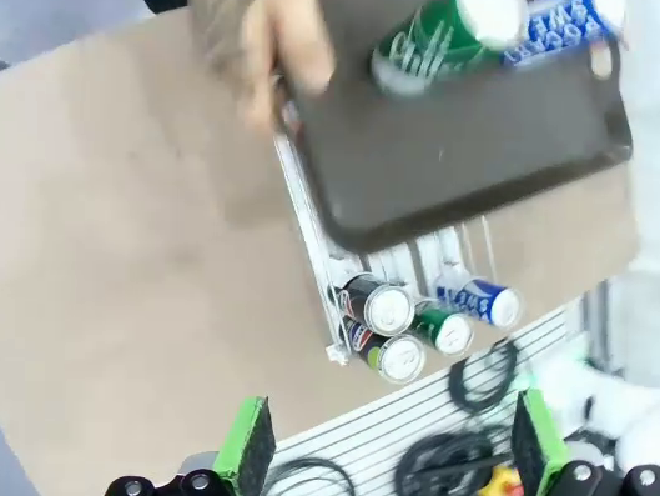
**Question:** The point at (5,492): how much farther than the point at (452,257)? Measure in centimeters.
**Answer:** 55.5 cm

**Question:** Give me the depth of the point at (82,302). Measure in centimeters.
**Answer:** 49.8 cm

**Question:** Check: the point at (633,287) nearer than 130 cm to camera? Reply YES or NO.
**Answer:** NO

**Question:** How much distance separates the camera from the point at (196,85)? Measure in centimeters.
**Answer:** 51.9 cm

